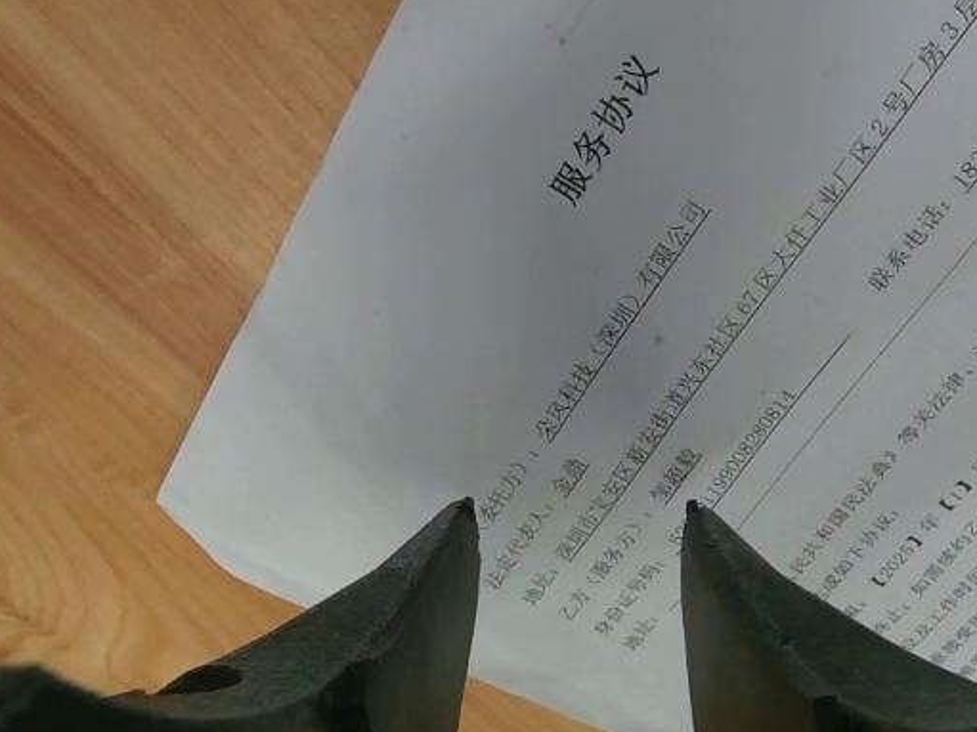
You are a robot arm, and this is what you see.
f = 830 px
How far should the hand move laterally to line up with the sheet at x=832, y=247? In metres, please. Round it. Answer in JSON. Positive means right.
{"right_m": 0.04}
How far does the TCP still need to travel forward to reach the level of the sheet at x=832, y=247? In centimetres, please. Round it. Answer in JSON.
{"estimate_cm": 3}
